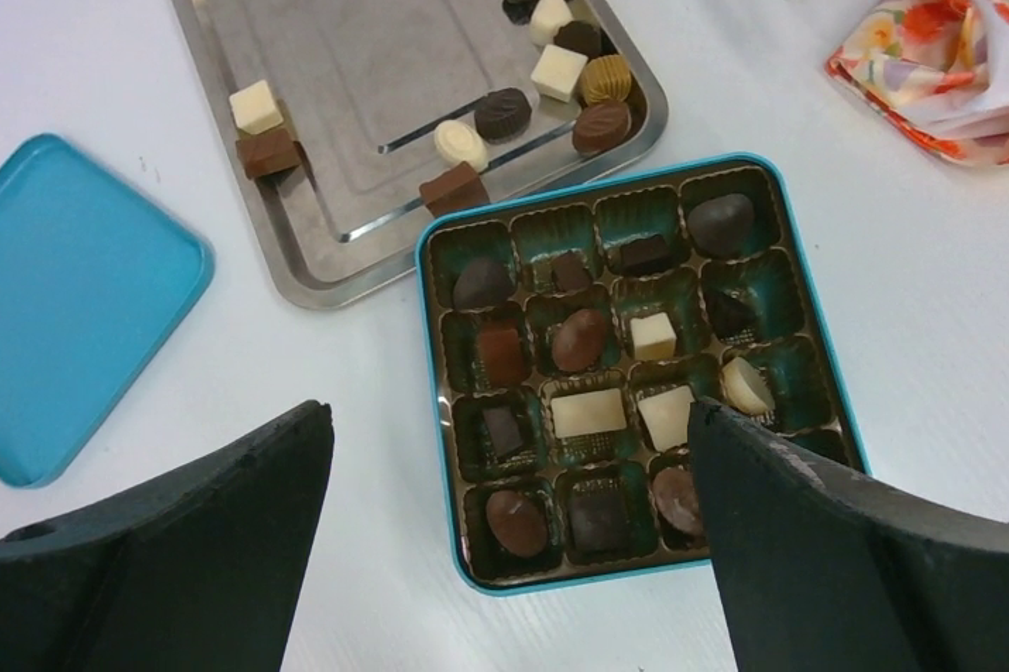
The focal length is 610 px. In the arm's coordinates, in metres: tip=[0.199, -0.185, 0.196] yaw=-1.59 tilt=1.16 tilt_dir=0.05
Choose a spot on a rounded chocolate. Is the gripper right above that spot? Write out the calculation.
Rounded chocolate: at (517, 523)
Going straight down, the gripper lands at: (563, 459)
Error right in the image ≈ -0.023 m
Error up in the image ≈ -0.030 m
Image right, in the arm's axes = (cos(yaw), sin(yaw)) = (cos(-1.59), sin(-1.59)) = (-0.019, -1.000)
Image up, in the arm's axes = (-sin(yaw), cos(yaw)) = (1.000, -0.019)
Move = error right × image right + error up × image up = -0.023 × (-0.019, -1.000) + (-0.030) × (1.000, -0.019) = (-0.030, 0.024) m
New position = tip + move = (0.199, -0.185) + (-0.030, 0.024) = (0.169, -0.161) m
Length of the move = √((-0.030)² + 0.024²) = 0.038 m
Lined up (within 0.02 m)? 0.038 ≥ 0.02, so no
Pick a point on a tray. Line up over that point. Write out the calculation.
Tray: at (596, 216)
Going straight down, the gripper lands at: (563, 459)
Error right in the image ≈ 0.022 m
Error up in the image ≈ 0.118 m
Image right, in the arm's axes = (cos(yaw), sin(yaw)) = (cos(-1.59), sin(-1.59)) = (-0.019, -1.000)
Image up, in the arm's axes = (-sin(yaw), cos(yaw)) = (1.000, -0.019)
Move = error right × image right + error up × image up = 0.022 × (-0.019, -1.000) + 0.118 × (1.000, -0.019) = (0.118, -0.024) m
New position = tip + move = (0.199, -0.185) + (0.118, -0.024) = (0.317, -0.209) m
Length of the move = √(0.118² + (-0.024)²) = 0.120 m
Lined up to begin with (within 0.02 m)? 0.120 ≥ 0.02, so no
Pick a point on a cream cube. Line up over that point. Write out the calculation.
Cream cube: at (254, 106)
Going straight down, the gripper lands at: (563, 459)
Error right in the image ≈ -0.192 m
Error up in the image ≈ 0.225 m
Image right, in the arm's axes = (cos(yaw), sin(yaw)) = (cos(-1.59), sin(-1.59)) = (-0.019, -1.000)
Image up, in the arm's axes = (-sin(yaw), cos(yaw)) = (1.000, -0.019)
Move = error right × image right + error up × image up = -0.192 × (-0.019, -1.000) + 0.225 × (1.000, -0.019) = (0.229, 0.188) m
New position = tip + move = (0.199, -0.185) + (0.229, 0.188) = (0.428, 0.003) m
Length of the move = √(0.229² + 0.188²) = 0.296 m
Lined up to begin with (within 0.02 m)? 0.296 ≥ 0.02, so no
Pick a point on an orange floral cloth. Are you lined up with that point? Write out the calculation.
Orange floral cloth: at (912, 58)
Going straight down, the gripper lands at: (563, 459)
Error right in the image ≈ 0.201 m
Error up in the image ≈ 0.216 m
Image right, in the arm's axes = (cos(yaw), sin(yaw)) = (cos(-1.59), sin(-1.59)) = (-0.019, -1.000)
Image up, in the arm's axes = (-sin(yaw), cos(yaw)) = (1.000, -0.019)
Move = error right × image right + error up × image up = 0.201 × (-0.019, -1.000) + 0.216 × (1.000, -0.019) = (0.212, -0.205) m
New position = tip + move = (0.199, -0.185) + (0.212, -0.205) = (0.411, -0.390) m
Length of the move = √(0.212² + (-0.205)²) = 0.295 m
Lined up (within 0.02 m)? 0.295 ≥ 0.02, so no
